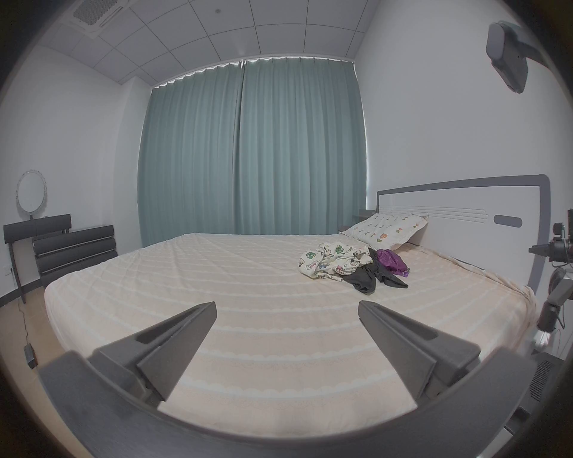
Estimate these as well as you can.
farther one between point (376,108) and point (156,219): Point (156,219).
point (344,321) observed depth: 34 cm.
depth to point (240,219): 184 cm.
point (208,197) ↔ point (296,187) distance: 111 cm.
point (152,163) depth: 177 cm.
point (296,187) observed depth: 178 cm.
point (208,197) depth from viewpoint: 183 cm.
